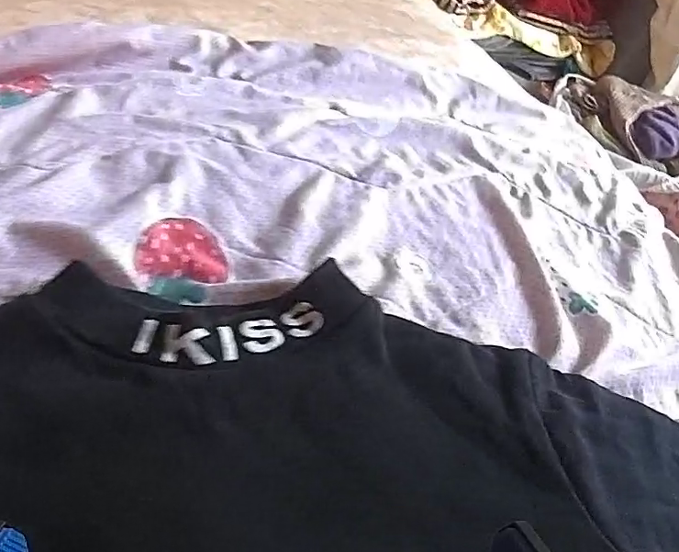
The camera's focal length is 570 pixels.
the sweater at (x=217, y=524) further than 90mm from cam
Yes.
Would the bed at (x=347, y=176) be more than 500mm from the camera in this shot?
No.
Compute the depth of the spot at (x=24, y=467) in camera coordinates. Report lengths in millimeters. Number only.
185
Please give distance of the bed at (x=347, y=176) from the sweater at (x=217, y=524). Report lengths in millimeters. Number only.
293
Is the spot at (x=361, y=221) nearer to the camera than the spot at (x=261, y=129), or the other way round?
spot at (x=361, y=221)
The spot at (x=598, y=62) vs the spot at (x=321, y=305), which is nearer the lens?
spot at (x=321, y=305)
